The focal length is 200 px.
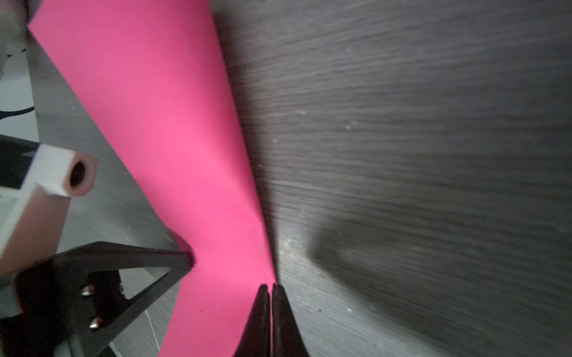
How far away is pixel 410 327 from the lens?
89 mm

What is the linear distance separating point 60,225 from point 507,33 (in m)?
0.264

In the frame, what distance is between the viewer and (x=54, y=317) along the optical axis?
0.126 meters

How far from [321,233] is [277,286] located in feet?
0.111

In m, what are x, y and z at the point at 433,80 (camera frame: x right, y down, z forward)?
(0.058, -0.034, 0.073)

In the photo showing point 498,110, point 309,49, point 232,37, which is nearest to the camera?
point 498,110

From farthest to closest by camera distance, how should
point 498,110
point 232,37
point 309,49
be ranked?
point 232,37, point 309,49, point 498,110

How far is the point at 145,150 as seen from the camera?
0.406ft

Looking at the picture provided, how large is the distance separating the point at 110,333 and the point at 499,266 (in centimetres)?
21.7

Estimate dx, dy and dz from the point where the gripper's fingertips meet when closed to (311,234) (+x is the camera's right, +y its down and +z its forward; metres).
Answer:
(0.019, -0.023, 0.014)

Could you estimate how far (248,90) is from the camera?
0.115 m

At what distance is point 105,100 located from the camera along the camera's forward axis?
11.1cm

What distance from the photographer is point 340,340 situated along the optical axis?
108 millimetres

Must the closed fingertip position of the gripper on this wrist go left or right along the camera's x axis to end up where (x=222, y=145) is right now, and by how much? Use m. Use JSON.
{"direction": "left", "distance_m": 0.029}

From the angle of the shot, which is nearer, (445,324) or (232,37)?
(445,324)

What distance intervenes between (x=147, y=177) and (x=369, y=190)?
140mm

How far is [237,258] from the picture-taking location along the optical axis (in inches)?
5.48

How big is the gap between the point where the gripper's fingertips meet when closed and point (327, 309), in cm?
3.5

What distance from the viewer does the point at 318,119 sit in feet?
0.319

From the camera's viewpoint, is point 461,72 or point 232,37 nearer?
point 461,72

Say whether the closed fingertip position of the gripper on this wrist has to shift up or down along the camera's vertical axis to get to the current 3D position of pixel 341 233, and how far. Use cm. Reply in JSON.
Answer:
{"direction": "up", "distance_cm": 2.6}

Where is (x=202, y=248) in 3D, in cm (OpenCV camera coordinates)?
(-5.7, 4.9, 15.6)

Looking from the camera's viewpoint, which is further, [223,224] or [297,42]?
[223,224]

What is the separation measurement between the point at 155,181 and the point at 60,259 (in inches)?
2.91

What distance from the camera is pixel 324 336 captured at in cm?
11.3

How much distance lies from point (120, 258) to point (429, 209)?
18.5cm

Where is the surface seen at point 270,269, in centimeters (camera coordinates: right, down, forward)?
(-0.3, 5.2, 12.5)
